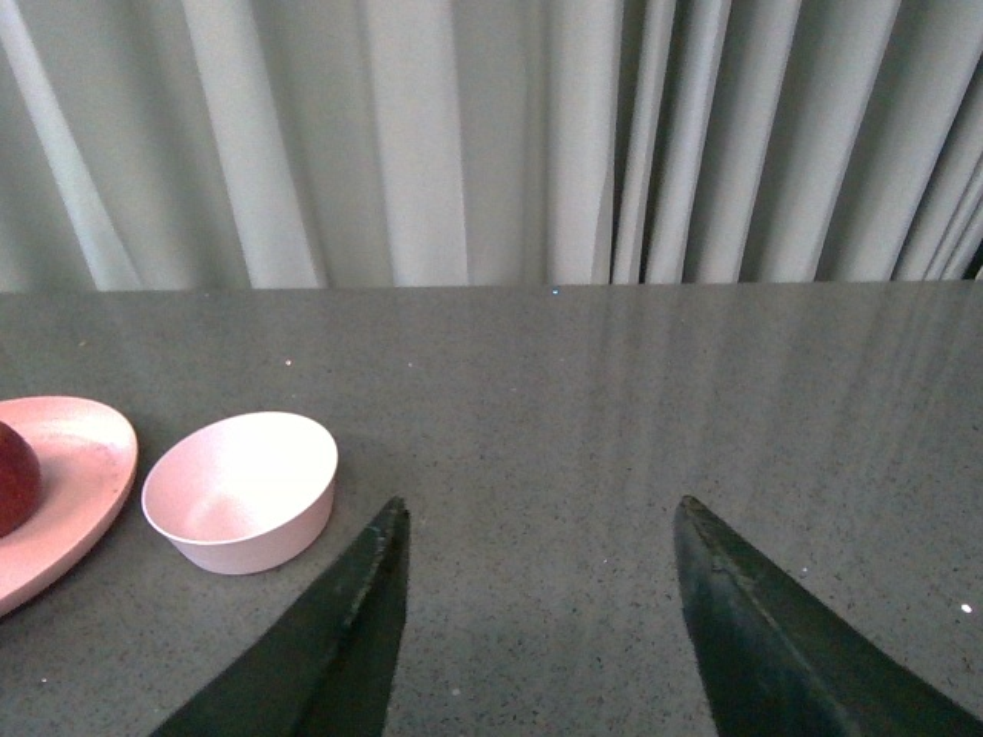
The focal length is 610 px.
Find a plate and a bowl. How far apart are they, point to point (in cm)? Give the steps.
Plate: at (83, 441), depth ≈ 47.1 cm
Bowl: at (240, 495), depth ≈ 42.8 cm
Offset in the image plane ≈ 14.4 cm
Depth offset = 47.1 − 42.8 = 4.3 cm
Total distance = √(offset in the image plane² + depth offset²) = √(14.4² + 4.3²) = 15.0 cm
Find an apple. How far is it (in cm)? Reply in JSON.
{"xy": [19, 459], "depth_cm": 39.9}
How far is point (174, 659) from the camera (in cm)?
32.6
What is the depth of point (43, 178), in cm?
66.3
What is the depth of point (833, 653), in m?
0.07
